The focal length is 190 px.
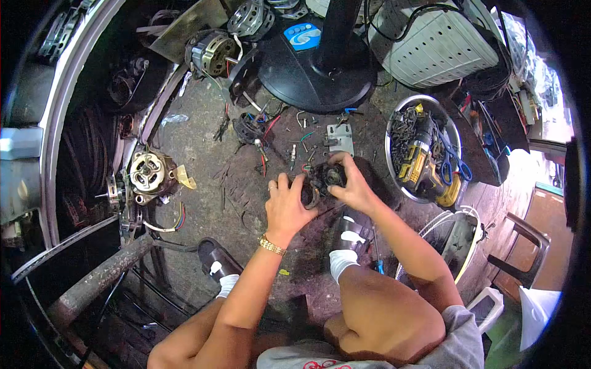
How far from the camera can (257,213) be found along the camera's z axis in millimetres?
545

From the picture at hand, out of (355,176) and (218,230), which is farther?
(218,230)

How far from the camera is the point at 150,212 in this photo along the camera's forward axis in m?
0.558

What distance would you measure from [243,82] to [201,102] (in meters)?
0.143

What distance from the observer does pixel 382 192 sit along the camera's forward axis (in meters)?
0.524

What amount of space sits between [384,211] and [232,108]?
0.465 m

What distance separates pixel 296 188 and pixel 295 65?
0.996 feet

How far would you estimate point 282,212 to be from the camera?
14.87 inches

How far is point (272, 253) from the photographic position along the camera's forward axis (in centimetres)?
33.9

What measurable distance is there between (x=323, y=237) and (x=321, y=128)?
0.321 metres

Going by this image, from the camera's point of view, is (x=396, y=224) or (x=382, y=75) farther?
(x=382, y=75)

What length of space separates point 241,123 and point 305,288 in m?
0.560

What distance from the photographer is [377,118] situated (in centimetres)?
47.8

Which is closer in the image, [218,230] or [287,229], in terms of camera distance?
[287,229]

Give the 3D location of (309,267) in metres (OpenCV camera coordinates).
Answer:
(0.068, 0.271, 0.585)

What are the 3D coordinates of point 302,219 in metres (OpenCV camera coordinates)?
(0.029, 0.070, 0.387)

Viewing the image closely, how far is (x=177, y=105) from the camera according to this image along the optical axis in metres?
0.490

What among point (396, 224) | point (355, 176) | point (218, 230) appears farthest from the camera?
point (218, 230)

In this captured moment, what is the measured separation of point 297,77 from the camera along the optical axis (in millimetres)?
413

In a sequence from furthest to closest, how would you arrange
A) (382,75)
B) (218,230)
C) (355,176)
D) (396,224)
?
1. (218,230)
2. (382,75)
3. (355,176)
4. (396,224)

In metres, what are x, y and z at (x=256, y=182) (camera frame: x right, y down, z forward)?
(-0.090, -0.007, 0.530)

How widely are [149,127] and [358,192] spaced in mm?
612

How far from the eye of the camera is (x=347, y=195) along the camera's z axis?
1.129 feet
